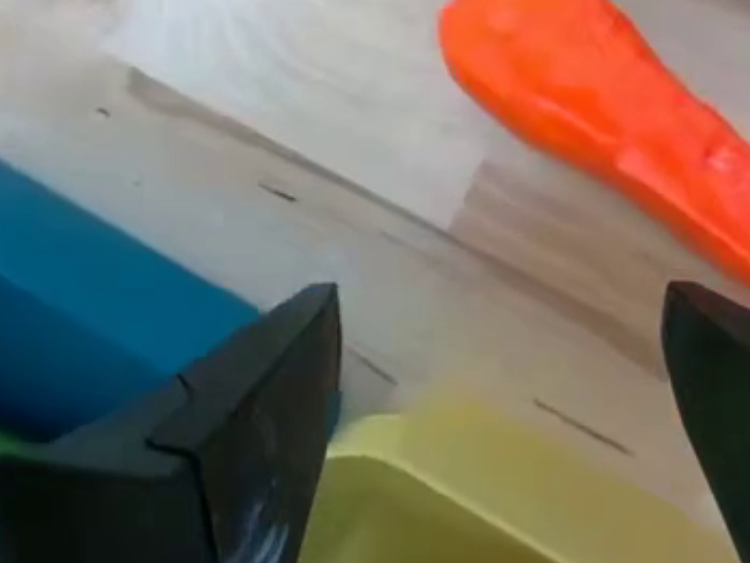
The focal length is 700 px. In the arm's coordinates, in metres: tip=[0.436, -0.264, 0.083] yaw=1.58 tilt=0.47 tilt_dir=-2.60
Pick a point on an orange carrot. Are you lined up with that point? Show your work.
Orange carrot: pixel (667, 149)
Going straight down, the gripper lands at: (548, 276)
Offset right in the image ≈ 0.029 m
Offset up in the image ≈ 0.031 m
Image right, in the arm's axes = (cos(yaw), sin(yaw)) = (cos(1.58), sin(1.58)) = (-0.009, 1.000)
Image up, in the arm's axes = (-sin(yaw), cos(yaw)) = (-1.000, -0.009)
Move = offset right × image right + offset up × image up = 0.029 × (-0.009, 1.000) + 0.031 × (-1.000, -0.009) = (-0.031, 0.029) m
Goal = tip + move = (0.436, -0.264) + (-0.031, 0.029) = (0.405, -0.235) m
Length of the move = √((-0.031)² + 0.029²) = 0.042 m
Lined up (within 0.02 m)? 0.042 ≥ 0.02, so no
